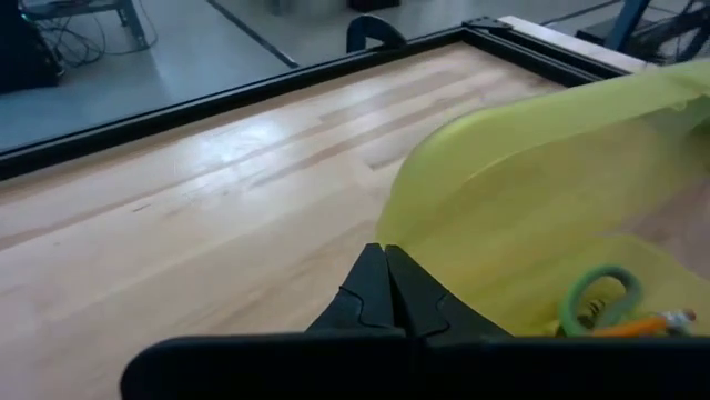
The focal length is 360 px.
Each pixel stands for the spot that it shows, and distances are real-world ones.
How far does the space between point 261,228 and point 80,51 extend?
2.556 meters

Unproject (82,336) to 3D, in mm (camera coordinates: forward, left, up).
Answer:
(228, 176, -85)

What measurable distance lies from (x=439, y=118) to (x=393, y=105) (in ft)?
0.195

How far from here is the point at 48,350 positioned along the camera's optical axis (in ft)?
0.724

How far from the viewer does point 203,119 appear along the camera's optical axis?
1.331 feet

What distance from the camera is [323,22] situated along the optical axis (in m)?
2.726

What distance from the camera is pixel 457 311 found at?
66mm

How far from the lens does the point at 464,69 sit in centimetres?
51.8

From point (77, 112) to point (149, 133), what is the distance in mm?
1811

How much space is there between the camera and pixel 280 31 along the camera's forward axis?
2.562 meters

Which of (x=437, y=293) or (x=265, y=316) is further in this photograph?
(x=265, y=316)

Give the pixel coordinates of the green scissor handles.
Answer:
(600, 295)

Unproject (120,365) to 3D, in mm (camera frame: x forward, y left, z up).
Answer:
(34, 23, -15)

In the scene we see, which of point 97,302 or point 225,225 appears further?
point 225,225

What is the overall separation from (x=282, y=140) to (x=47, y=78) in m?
2.228

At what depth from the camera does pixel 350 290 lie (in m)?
0.076

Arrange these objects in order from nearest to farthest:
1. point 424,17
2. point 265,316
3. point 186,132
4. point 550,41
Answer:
point 265,316, point 186,132, point 550,41, point 424,17

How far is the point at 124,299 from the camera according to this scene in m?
0.247
